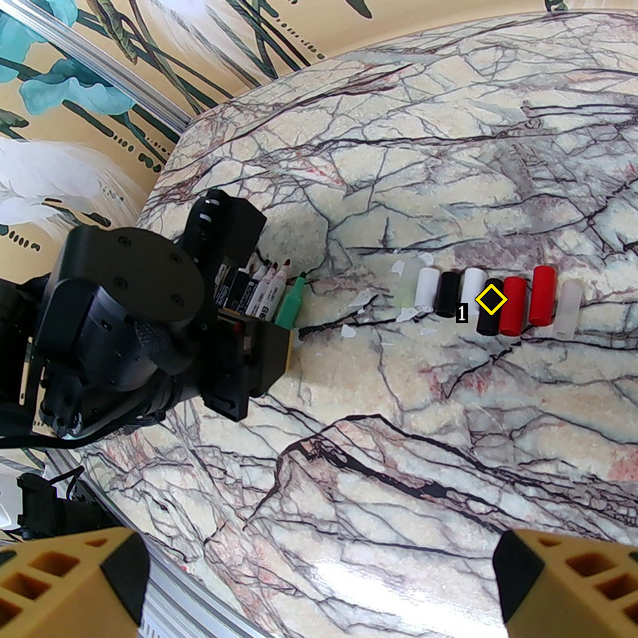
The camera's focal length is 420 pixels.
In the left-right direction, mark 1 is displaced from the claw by 110 millimetres right.
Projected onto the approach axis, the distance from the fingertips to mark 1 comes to 189 millimetres.
